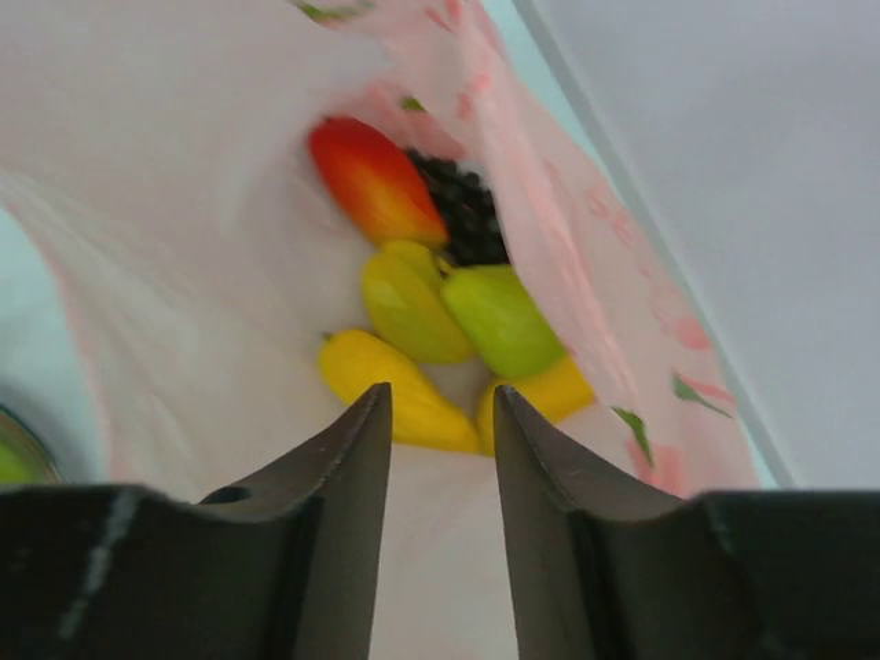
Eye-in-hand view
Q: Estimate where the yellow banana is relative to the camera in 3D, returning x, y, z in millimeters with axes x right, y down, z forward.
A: (-44, 22, 342)
